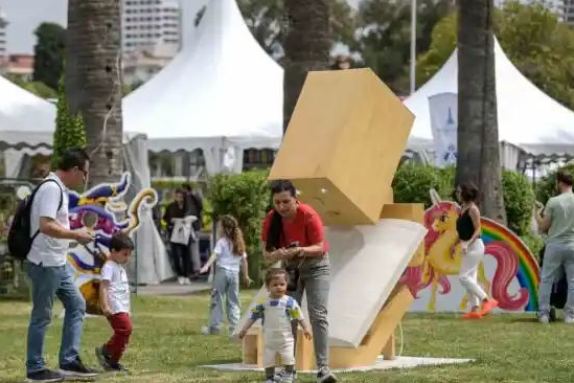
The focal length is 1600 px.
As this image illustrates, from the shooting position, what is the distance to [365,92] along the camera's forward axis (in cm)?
1429

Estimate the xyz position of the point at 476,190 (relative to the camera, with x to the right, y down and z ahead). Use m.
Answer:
(2.33, -0.01, 19.77)

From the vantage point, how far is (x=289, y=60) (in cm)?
2432

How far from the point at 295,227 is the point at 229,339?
4346 mm

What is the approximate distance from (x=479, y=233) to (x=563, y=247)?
4.61ft

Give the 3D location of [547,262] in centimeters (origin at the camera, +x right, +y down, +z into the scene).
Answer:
(305, 83, 1880)

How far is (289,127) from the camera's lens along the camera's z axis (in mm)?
14353

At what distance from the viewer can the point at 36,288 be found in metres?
12.6

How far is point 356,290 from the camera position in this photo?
14050mm

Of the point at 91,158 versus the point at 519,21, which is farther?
the point at 519,21

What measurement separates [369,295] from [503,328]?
4.56 metres

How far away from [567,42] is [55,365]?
58.6m

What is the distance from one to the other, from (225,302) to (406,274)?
9.45 ft

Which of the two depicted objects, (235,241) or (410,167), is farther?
(410,167)

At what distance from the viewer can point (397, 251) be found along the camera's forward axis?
14.3 meters

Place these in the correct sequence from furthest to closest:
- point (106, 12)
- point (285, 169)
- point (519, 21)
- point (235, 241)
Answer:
point (519, 21) > point (106, 12) > point (235, 241) > point (285, 169)

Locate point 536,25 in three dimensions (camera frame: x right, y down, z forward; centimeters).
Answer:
(1077, -715, 6927)

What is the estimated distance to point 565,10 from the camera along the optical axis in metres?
78.6

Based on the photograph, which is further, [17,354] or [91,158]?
[91,158]

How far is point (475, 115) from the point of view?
84.0 feet

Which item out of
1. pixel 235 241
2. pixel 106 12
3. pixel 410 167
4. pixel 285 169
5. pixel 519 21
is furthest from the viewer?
pixel 519 21

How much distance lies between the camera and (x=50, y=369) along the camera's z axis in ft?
43.4

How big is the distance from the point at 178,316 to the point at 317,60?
5.50 metres
